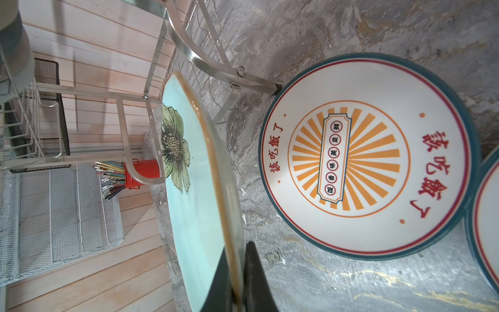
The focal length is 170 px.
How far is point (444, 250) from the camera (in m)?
0.15
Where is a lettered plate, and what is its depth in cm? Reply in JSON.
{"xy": [369, 147], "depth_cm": 17.9}
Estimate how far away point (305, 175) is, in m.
0.23
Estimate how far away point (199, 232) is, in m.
0.16
